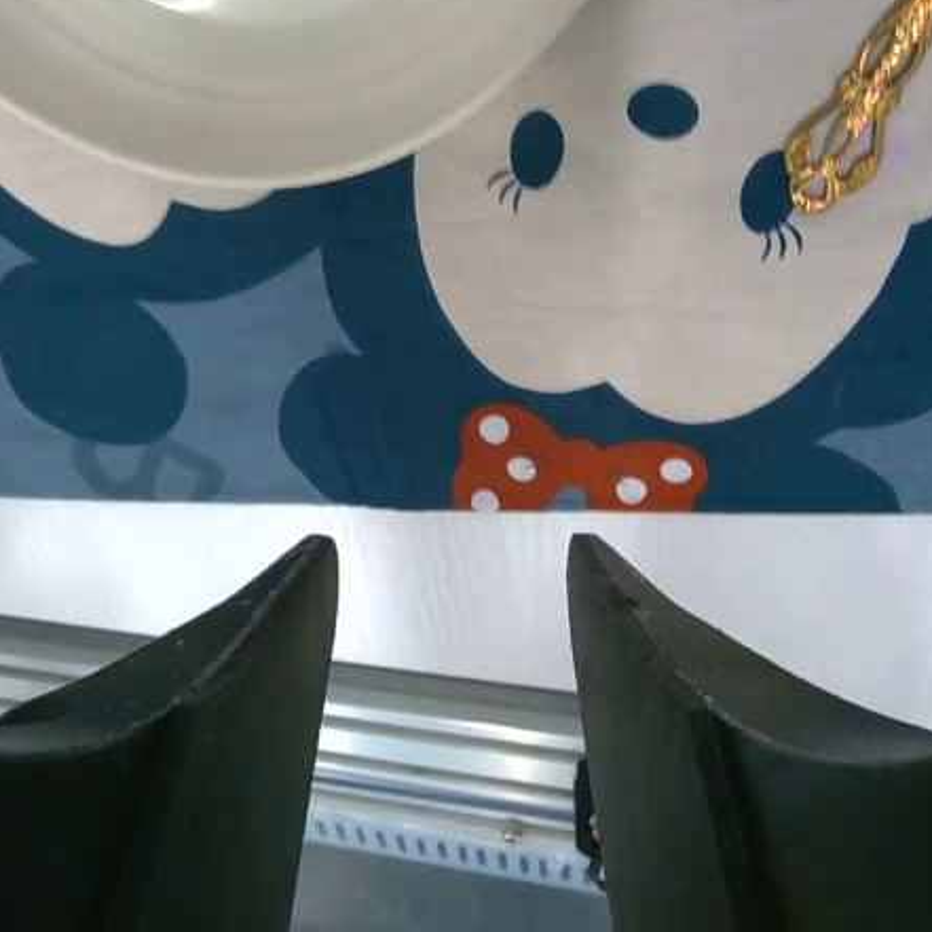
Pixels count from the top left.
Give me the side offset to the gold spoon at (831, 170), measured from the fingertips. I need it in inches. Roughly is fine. That's 3 in to the right.
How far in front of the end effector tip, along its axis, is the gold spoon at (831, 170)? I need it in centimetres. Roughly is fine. 9 cm.
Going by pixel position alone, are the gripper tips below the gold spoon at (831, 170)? Yes.
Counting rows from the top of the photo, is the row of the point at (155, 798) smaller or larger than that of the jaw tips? The row number is larger for the point at (155, 798).
